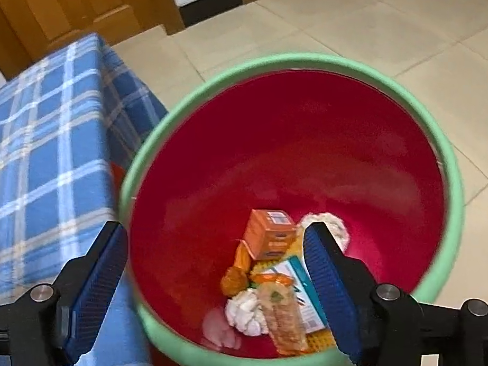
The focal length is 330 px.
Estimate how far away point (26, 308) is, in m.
0.065
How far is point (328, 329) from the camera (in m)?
0.292
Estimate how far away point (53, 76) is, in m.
0.362
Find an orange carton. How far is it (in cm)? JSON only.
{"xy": [271, 230], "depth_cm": 36.1}
